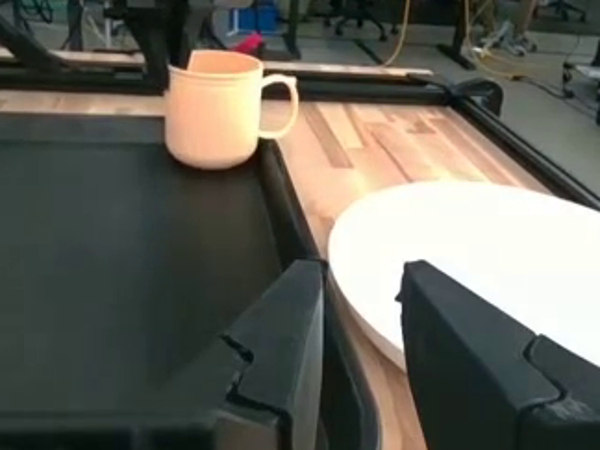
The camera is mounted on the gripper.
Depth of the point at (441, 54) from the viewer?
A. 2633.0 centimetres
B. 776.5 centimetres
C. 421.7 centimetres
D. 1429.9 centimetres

C.

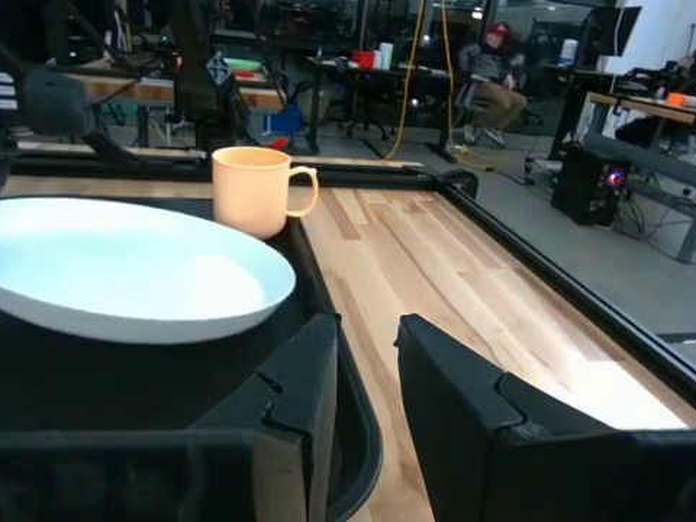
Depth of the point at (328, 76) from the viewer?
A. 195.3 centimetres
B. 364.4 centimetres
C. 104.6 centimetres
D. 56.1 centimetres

B.

